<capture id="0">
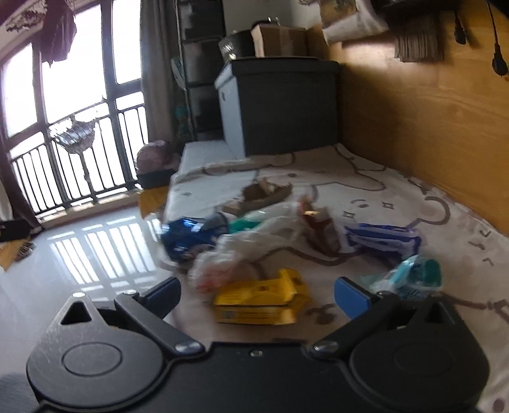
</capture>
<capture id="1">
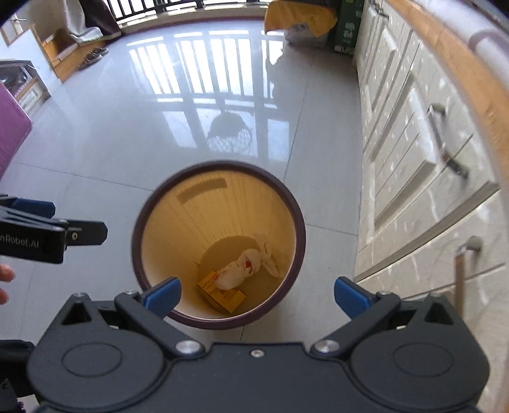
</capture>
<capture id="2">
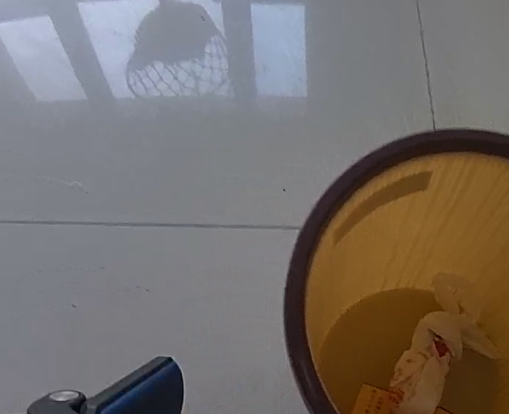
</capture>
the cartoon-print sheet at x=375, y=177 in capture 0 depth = 57.4 cm
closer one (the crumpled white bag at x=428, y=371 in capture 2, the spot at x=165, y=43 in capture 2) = the crumpled white bag at x=428, y=371 in capture 2
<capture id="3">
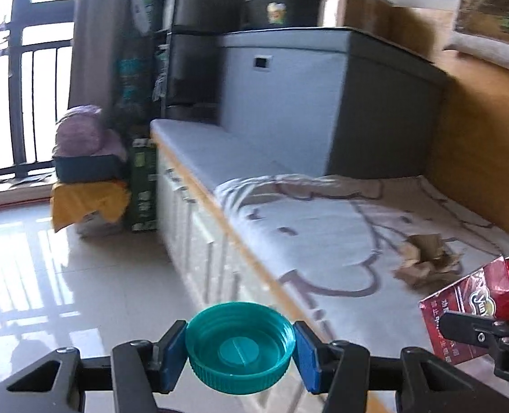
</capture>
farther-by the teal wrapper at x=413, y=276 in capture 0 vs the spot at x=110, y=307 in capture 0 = 12.9 cm
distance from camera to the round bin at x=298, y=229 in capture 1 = 31.0 cm
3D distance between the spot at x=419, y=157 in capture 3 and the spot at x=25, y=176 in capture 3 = 201.3 cm
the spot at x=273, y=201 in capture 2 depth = 63.4 cm
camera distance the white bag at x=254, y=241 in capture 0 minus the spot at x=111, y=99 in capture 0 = -131.6 cm
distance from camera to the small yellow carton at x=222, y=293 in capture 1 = 49.4 cm
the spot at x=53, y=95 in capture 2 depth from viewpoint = 73.5 cm
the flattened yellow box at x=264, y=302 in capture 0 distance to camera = 23.6 cm
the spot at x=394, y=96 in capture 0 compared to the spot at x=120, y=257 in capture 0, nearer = the spot at x=394, y=96 in capture 0
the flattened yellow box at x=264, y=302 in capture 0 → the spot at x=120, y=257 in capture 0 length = 143.3 cm
